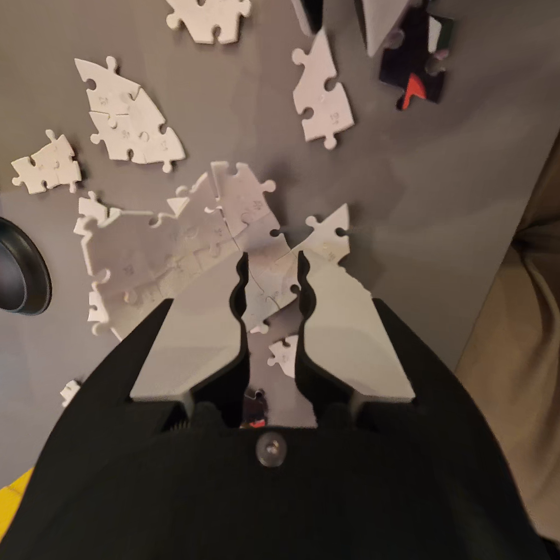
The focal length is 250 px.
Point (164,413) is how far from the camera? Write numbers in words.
Six centimetres.
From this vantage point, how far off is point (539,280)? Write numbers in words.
Fifteen centimetres.
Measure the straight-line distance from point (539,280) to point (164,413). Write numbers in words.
Twenty centimetres.
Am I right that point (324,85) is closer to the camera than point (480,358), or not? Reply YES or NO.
YES.
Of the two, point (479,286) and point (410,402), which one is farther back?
Point (479,286).
